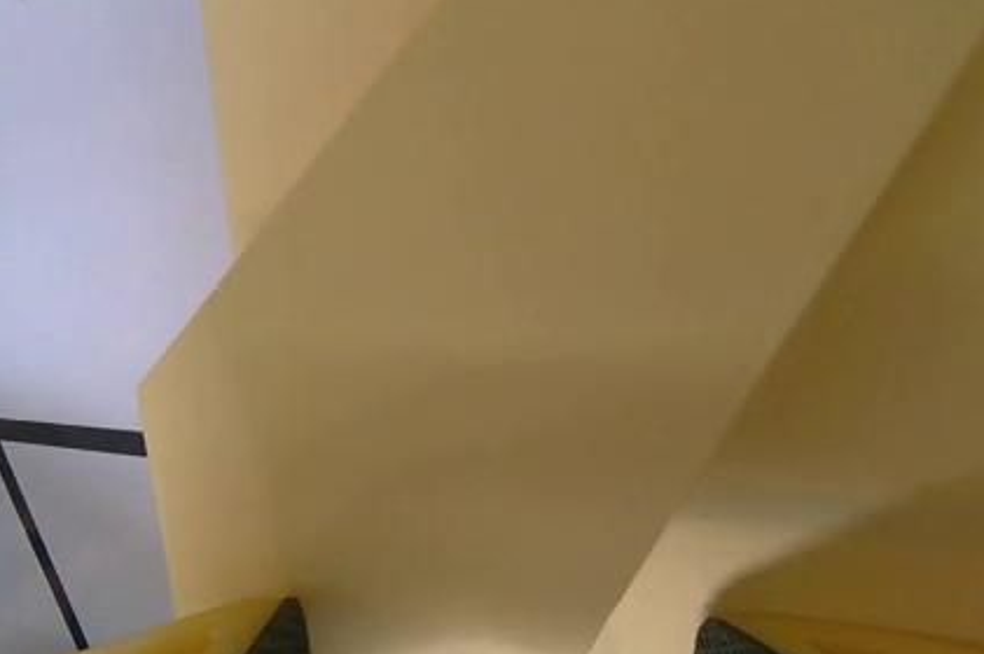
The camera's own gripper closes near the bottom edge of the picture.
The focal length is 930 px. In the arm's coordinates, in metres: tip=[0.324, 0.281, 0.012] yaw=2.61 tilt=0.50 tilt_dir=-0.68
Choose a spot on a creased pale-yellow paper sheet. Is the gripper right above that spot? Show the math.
Creased pale-yellow paper sheet: at (463, 372)
Spot straight below the gripper: (531, 627)
Gap right in the picture ≈ -0.006 m
Gap up in the picture ≈ 0.028 m
Picture right, in the arm's axes = (cos(yaw), sin(yaw)) = (cos(2.61), sin(2.61)) = (-0.862, 0.507)
Picture up, in the arm's axes = (-sin(yaw), cos(yaw)) = (-0.507, -0.862)
Move = gap right × picture right + gap up × picture up = -0.006 × (-0.862, 0.507) + 0.028 × (-0.507, -0.862) = (-0.009, -0.027) m
New position = tip + move = (0.324, 0.281) + (-0.009, -0.027) = (0.315, 0.254) m
Length of the move = √((-0.009)² + (-0.027)²) = 0.028 m
Lined up (within 0.02 m)? 0.028 ≥ 0.02, so no
